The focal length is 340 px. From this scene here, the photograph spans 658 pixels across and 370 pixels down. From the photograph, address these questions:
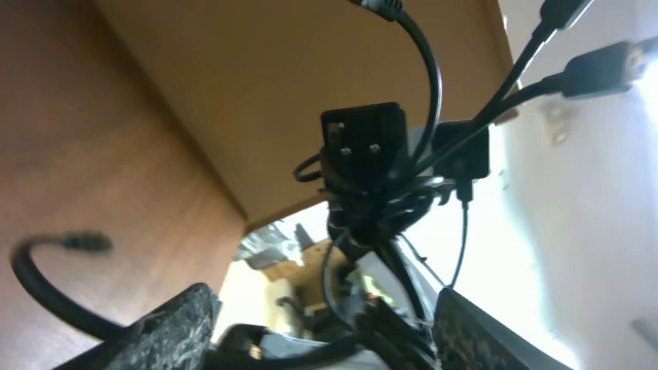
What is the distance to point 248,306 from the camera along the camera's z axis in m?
2.332

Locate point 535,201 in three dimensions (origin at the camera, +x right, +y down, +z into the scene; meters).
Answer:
(1.731, 0.137, 2.793)

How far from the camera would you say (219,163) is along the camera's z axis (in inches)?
35.93

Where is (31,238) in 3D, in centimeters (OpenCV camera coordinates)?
(-36.6, 6.5, 40.6)

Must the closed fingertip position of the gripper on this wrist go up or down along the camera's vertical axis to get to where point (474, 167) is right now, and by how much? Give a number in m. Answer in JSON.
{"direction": "up", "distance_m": 0.048}

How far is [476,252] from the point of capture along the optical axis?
3035 millimetres

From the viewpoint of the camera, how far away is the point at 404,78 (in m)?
0.823

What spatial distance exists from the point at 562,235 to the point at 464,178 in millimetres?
3315

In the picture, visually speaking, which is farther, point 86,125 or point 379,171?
point 86,125

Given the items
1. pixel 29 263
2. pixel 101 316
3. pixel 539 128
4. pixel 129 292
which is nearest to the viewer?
pixel 29 263

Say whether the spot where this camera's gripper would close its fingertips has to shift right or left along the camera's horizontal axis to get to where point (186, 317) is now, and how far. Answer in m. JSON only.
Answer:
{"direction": "left", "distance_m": 0.032}

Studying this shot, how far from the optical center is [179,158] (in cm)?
77.8

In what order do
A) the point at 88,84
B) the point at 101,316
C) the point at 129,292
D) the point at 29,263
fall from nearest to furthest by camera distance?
the point at 29,263, the point at 101,316, the point at 129,292, the point at 88,84

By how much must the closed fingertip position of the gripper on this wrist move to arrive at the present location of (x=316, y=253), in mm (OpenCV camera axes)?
(-116, 553, 2803)

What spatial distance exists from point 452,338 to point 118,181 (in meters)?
0.633

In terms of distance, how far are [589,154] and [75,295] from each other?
320.7 cm

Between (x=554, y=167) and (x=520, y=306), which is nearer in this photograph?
(x=554, y=167)

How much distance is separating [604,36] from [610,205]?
1.355 meters

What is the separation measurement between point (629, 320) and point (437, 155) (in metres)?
4.320

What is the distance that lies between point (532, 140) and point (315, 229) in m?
1.856

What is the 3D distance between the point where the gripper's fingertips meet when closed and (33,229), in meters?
0.487

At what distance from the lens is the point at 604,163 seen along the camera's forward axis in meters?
2.586

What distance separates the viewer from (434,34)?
77.7cm

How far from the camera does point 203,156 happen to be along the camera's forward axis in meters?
0.885

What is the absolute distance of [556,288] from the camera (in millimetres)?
3146

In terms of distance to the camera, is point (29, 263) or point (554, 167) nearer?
point (29, 263)

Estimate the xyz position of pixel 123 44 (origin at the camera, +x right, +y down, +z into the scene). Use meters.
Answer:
(-0.480, -0.329, 0.772)
